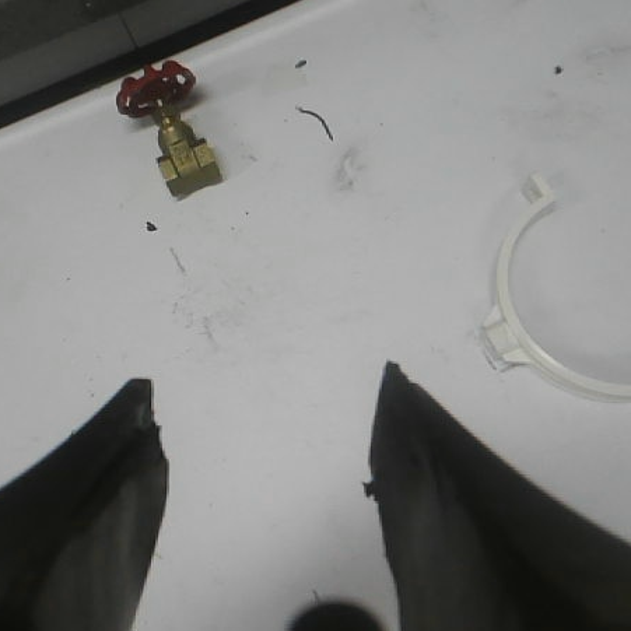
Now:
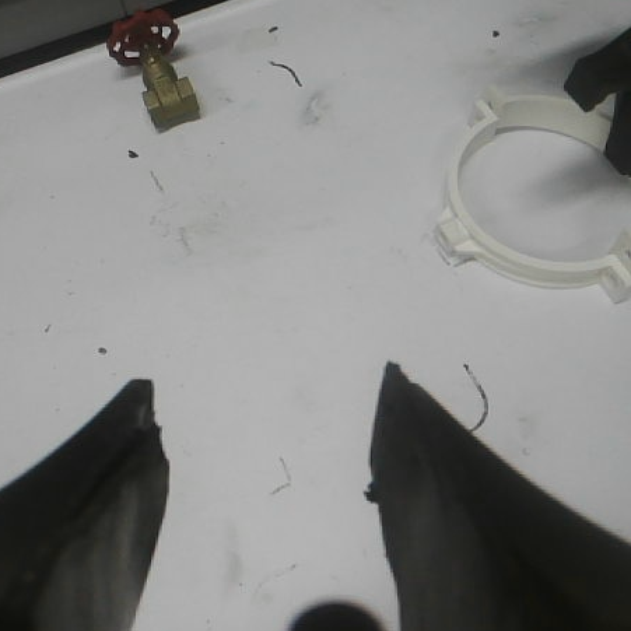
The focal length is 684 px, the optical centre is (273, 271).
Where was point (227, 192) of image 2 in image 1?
[253, 275]
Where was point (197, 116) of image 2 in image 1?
[219, 180]
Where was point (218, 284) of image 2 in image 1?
[246, 388]
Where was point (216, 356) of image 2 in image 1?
[245, 474]
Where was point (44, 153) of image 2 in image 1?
[56, 223]
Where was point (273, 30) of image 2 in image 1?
[301, 65]
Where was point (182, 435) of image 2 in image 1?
[213, 565]
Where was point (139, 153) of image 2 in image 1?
[157, 225]
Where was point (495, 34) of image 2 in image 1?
[558, 70]
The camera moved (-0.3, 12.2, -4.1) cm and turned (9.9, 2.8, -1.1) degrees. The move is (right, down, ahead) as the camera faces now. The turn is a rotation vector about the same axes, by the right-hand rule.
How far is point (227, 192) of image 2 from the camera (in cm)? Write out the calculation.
Same point in image 1: (253, 275)
Lens distortion: small
Without the rotation = (253, 275) rotated by (-9.9, -2.8, 1.1) degrees = (218, 394)
Parallax in y = 394 − 192 = 202 px
Pixels from centre = 394 − 271 = 123 px
Depth = (focal length × move down − pixels from centre × move ahead) ÷ parallax = (684 × 12.2 − 123 × (-4.1)) ÷ 202 = (8344.8 − (-504.3)) ÷ 202 = 8849.1 ÷ 202 = 43.8 cm
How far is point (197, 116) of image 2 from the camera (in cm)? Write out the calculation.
Same point in image 1: (219, 180)
Lens distortion: small
Without the rotation = (219, 180) rotated by (-9.9, -2.8, 1.1) degrees = (186, 297)
Parallax in y = 297 − 116 = 181 px
Pixels from centre = 297 − 271 = 26 px
Depth = (focal length × move down − pixels from centre × move ahead) ÷ parallax = (684 × 12.2 − 26 × (-4.1)) ÷ 181 = (8344.8 − (-106.6)) ÷ 181 = 8451.4 ÷ 181 = 46.7 cm
